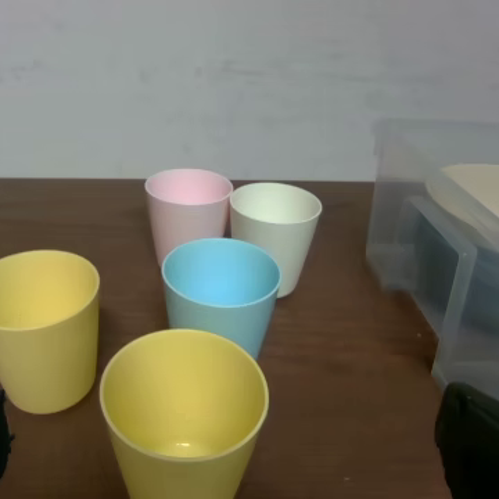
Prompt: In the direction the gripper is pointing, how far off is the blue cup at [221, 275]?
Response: 21.1 centimeters.

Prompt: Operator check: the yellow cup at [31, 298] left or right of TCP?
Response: left

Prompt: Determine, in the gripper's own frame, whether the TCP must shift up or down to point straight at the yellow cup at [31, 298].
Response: Down.

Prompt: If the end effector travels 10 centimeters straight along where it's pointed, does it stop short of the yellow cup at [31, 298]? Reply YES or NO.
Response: YES.

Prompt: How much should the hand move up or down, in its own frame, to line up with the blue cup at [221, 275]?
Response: Down 8.5 centimeters.

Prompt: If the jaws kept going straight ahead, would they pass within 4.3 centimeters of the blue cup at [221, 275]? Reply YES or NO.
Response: NO.

